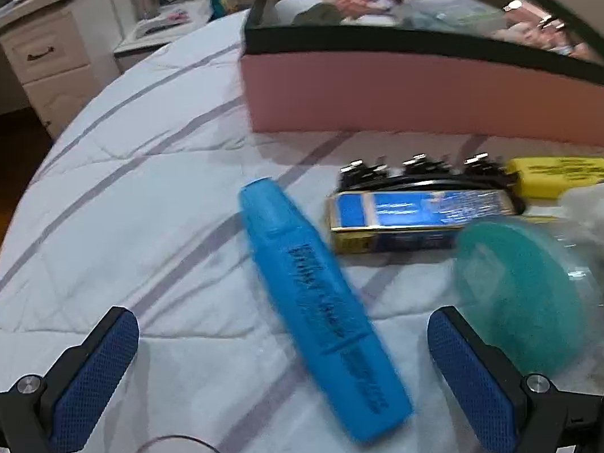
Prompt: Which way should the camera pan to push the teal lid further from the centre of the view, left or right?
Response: left

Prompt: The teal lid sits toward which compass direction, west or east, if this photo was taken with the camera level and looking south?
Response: west

